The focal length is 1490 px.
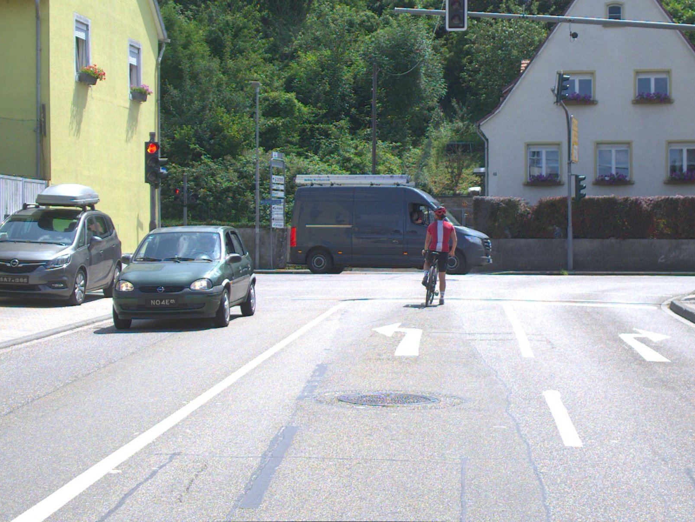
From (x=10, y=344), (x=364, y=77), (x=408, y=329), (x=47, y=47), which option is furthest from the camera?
(x=364, y=77)

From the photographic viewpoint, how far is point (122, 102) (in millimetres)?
34492

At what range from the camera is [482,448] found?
10314mm

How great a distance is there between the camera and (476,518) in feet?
25.8

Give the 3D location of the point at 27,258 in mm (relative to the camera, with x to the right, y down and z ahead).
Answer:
(-5313, -43, 24612)

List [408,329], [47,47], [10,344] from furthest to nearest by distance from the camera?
[47,47], [408,329], [10,344]

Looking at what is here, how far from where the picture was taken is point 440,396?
12.9 m

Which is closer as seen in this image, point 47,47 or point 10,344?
point 10,344

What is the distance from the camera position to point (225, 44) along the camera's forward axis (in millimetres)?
73826

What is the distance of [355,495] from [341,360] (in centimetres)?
766

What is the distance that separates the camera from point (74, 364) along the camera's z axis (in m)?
15.7

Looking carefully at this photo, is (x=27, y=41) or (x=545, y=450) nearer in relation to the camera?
(x=545, y=450)

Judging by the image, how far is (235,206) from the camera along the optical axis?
54329 millimetres

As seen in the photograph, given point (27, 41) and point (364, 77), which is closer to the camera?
point (27, 41)

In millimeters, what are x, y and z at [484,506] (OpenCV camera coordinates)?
(747, 1333, 8164)

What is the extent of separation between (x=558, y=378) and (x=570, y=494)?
6000mm

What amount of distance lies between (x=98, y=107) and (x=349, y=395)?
2112 cm

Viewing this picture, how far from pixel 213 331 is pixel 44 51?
502 inches

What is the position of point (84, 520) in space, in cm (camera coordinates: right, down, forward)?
(-135, 132, 763)

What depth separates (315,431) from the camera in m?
10.8

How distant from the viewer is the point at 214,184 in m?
55.2

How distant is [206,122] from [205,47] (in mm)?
7441

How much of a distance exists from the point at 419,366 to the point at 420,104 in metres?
60.9
